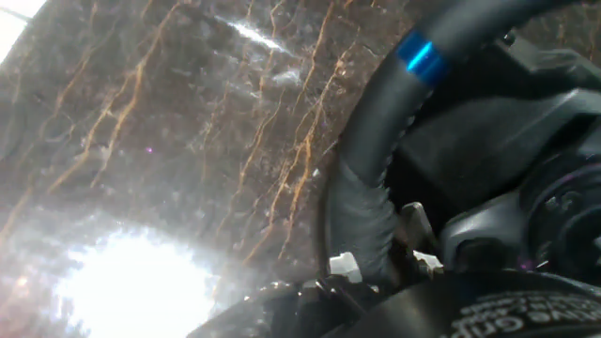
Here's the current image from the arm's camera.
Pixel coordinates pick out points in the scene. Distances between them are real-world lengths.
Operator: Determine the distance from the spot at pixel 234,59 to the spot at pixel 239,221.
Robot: roughly 13.8 centimeters
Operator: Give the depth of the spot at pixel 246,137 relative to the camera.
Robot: roughly 34.6 centimeters
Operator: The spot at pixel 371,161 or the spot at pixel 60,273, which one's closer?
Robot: the spot at pixel 371,161
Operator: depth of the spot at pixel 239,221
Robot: roughly 32.7 centimeters
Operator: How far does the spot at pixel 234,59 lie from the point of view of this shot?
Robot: roughly 36.2 centimeters
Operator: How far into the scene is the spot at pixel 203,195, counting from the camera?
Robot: roughly 32.6 centimeters
